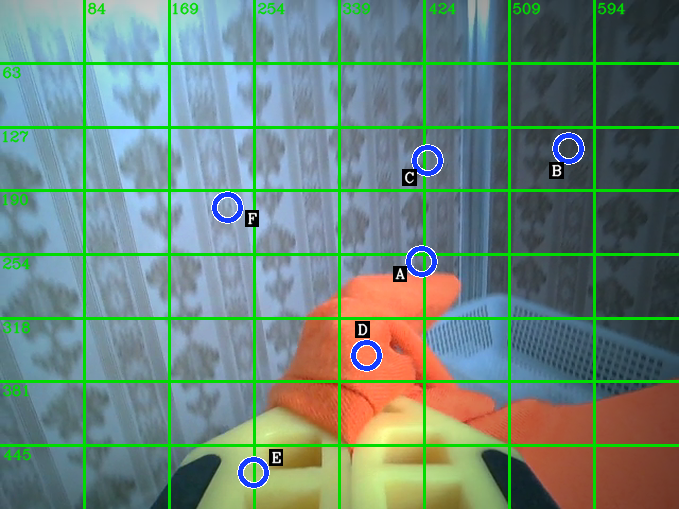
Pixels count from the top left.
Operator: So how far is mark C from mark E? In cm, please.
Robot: Roughly 72.1 centimeters.
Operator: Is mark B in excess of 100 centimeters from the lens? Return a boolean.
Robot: False
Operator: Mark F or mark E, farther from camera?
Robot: Mark F.
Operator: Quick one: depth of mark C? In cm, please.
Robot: Roughly 73.3 centimeters.
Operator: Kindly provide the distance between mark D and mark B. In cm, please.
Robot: Roughly 70.1 centimeters.
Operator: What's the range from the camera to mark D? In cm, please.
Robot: Roughly 7.7 centimeters.
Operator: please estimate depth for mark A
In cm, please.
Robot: Roughly 78.4 centimeters.
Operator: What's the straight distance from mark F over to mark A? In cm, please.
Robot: Roughly 39.3 centimeters.
